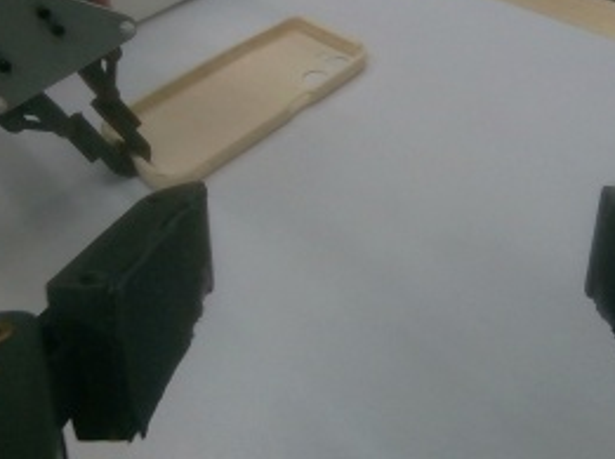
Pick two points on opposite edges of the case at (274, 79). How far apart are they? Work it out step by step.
True size ≈ 15.6 cm
Edges: (152, 149), (347, 38)
Size in pixels = √((347 − 152)² + (149 − 38)²) = 224 px
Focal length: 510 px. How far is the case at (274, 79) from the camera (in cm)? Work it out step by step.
Depth = focal length × true size ÷ size in pixels = 510 × 15.6 ÷ 224 = 35.5 cm
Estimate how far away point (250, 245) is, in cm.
25.6
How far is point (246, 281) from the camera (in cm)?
24.2
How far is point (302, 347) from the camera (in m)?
0.218
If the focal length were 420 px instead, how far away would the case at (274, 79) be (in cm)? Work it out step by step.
Depth = focal length × true size ÷ size in pixels = 420 × 15.6 ÷ 224 = 29.2 cm
